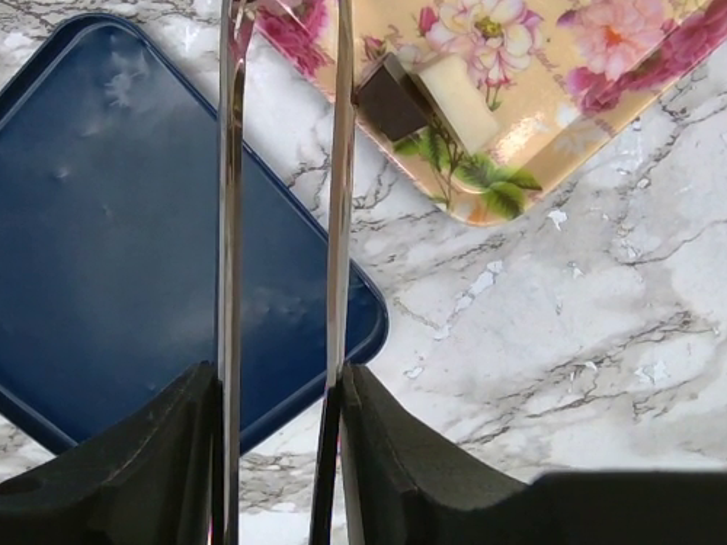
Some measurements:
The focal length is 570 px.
Tell me how much farther the gripper must advance to line up with the floral tray at (x=570, y=41).

0.127 m more.

right of the claw: the floral tray at (x=570, y=41)? True or false?

true

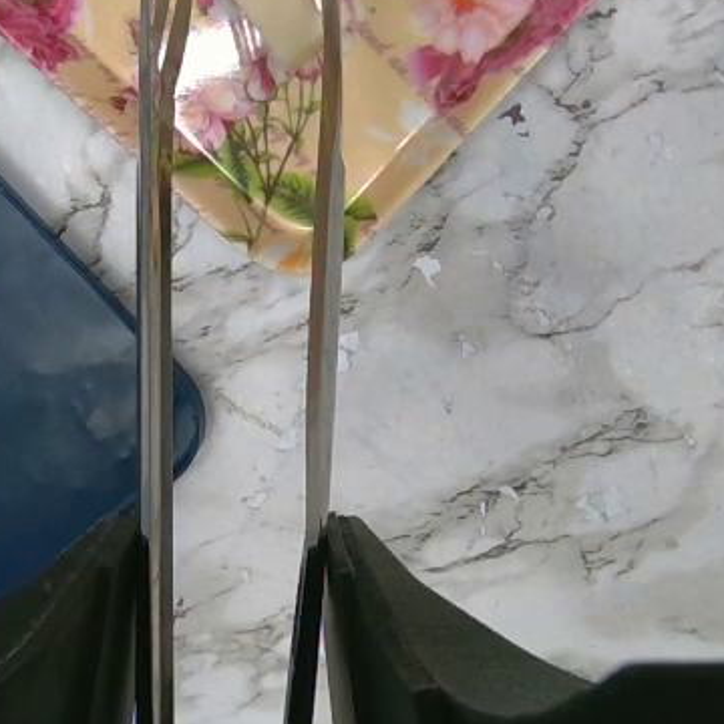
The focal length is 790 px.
Tell me how much farther the gripper must advance to line up with the floral tray at (x=449, y=19).

0.134 m more.

right of the claw: the floral tray at (x=449, y=19)? True or false?

true

